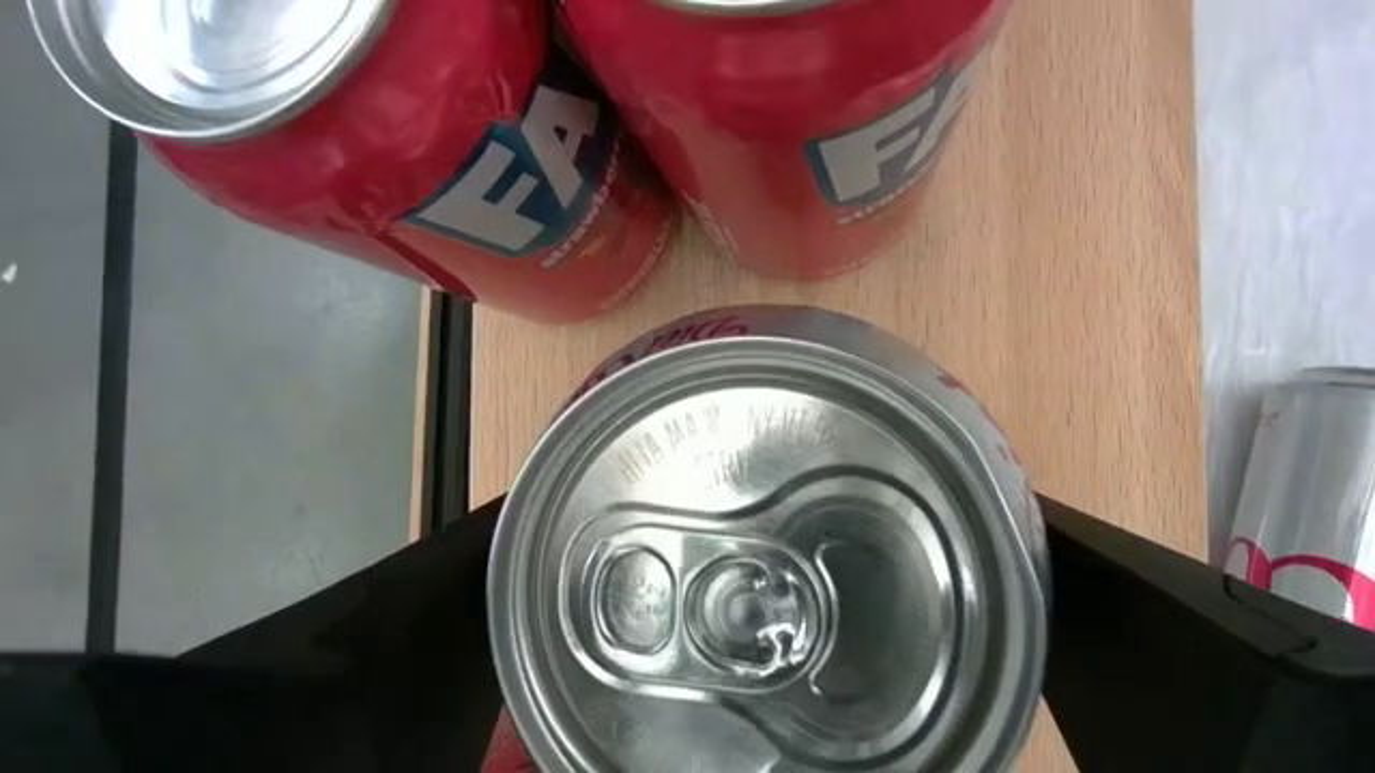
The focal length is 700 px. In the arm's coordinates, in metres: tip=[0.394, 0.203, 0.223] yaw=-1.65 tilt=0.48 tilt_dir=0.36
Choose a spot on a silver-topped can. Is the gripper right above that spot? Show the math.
Silver-topped can: at (765, 580)
Where the gripper would land: (757, 514)
Error right in the picture ≈ 0.005 m
Error up in the picture ≈ -0.005 m
Picture right, in the arm's axes = (cos(yaw), sin(yaw)) = (cos(-1.65), sin(-1.65)) = (-0.079, -0.997)
Picture up, in the arm's axes = (-sin(yaw), cos(yaw)) = (0.997, -0.079)
Move = error right × picture right + error up × picture up = 0.005 × (-0.079, -0.997) + (-0.005) × (0.997, -0.079) = (-0.005, -0.005) m
Target = tip + move = (0.394, 0.203) + (-0.005, -0.005) = (0.389, 0.198) m
Length of the move = √((-0.005)² + (-0.005)²) = 0.007 m
Lined up (within 0.02 m)? 0.007 < 0.02, so yes
